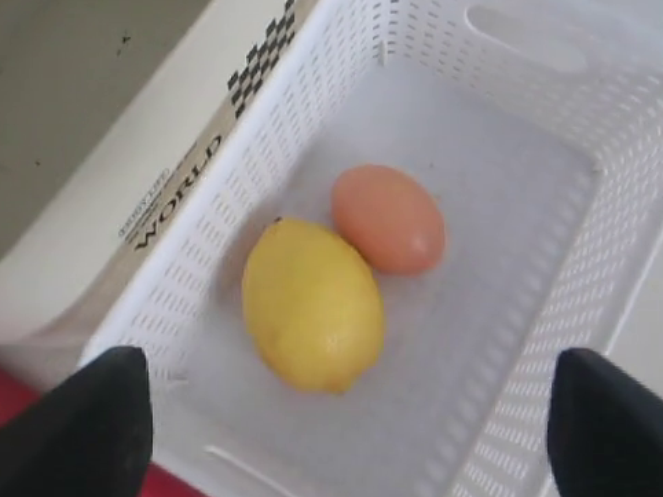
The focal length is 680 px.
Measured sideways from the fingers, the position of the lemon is 1.3 centimeters left.
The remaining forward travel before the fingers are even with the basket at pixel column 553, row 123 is 20.9 centimeters.
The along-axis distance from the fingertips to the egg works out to 16.2 centimeters.
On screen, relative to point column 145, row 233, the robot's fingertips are lower.
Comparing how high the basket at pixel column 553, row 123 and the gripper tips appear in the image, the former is higher.
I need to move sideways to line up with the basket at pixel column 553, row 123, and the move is 9.7 centimeters right.
